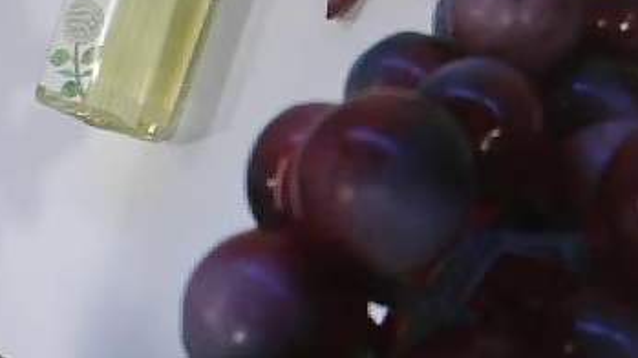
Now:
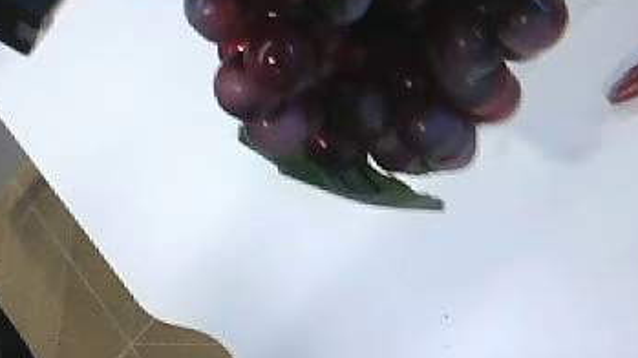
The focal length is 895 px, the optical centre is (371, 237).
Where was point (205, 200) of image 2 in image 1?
[59, 263]
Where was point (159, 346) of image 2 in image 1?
out of view
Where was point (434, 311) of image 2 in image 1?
hidden
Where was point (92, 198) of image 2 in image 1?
out of view
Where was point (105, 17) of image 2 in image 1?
out of view
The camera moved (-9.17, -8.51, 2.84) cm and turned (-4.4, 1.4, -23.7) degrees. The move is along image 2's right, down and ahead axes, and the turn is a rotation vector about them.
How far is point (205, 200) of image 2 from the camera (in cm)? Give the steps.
Same point in image 1: (59, 263)
Lens distortion: small
Corrected for the turn = (59, 263) rotated by (4.4, -1.4, 23.7) degrees = (63, 62)
Disparity in x = 63 - 205 = -142 px
Pixels from centre = 63 - 371 = -308 px
Depth = (focal length * move right - pixels from centre * move ahead) / disparity = (895 * (-9.17) - (-308) * 2.84) / (-142) = (-8207.15 - (-874.72)) / (-142) = -7332.43 / (-142) = 51.6 cm
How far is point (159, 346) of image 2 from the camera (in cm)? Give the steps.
Same point in image 1: out of view, so can't triangulate
Depth by eye: about 143.1 cm
